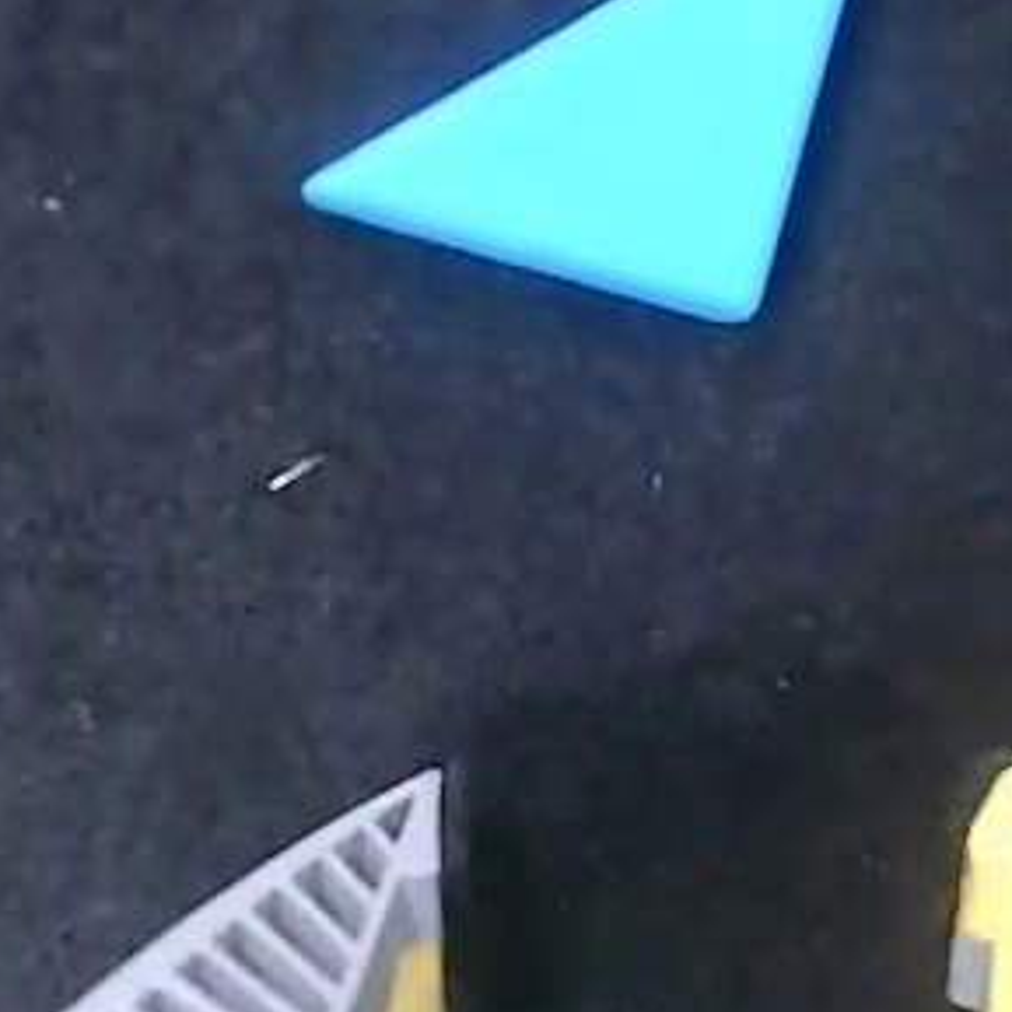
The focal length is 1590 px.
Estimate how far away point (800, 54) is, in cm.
11.7
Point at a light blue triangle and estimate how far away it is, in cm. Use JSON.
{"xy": [635, 113], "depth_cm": 11.7}
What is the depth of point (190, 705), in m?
0.12
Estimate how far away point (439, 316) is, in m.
0.12
